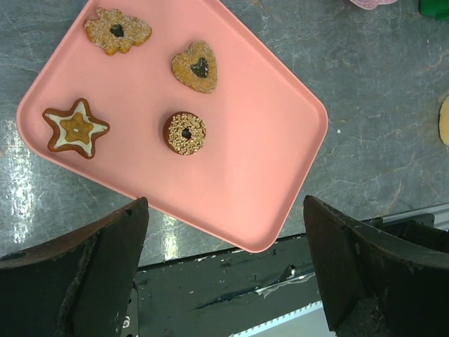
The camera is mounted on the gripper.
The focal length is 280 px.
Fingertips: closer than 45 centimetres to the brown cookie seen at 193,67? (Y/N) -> Y
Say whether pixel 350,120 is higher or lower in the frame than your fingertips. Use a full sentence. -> Pixel 350,120 is higher in the frame.
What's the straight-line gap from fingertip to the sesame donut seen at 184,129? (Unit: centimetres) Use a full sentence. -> The separation between the fingertips and the sesame donut seen at 184,129 measures 15.1 centimetres.
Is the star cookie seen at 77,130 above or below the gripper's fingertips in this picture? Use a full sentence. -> The star cookie seen at 77,130 appears above the gripper's fingertips in the picture.
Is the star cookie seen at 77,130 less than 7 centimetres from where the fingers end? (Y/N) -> N
